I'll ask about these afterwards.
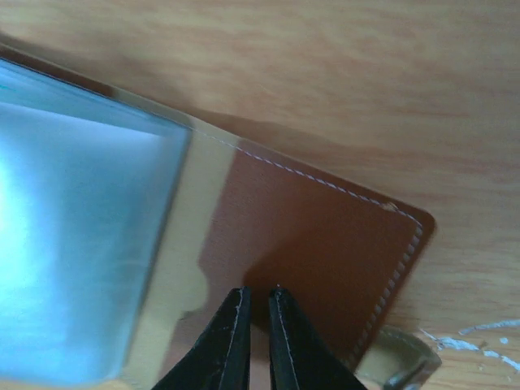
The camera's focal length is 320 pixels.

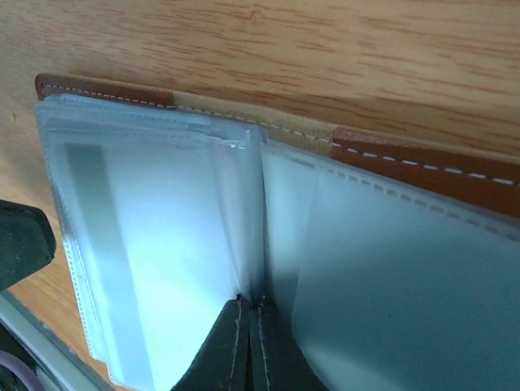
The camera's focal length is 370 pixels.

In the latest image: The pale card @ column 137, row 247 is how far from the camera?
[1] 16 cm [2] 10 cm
[2]
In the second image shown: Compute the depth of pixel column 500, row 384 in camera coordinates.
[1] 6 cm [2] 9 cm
[1]
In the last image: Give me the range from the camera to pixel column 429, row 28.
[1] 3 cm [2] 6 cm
[2]
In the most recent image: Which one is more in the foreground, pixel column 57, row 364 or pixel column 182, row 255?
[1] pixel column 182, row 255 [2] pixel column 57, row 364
[1]
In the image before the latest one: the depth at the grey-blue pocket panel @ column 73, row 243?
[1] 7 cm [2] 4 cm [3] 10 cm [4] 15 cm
[3]
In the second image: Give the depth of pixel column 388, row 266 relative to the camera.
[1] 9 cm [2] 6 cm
[2]
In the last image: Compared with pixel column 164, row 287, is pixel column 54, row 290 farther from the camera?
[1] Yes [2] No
[1]
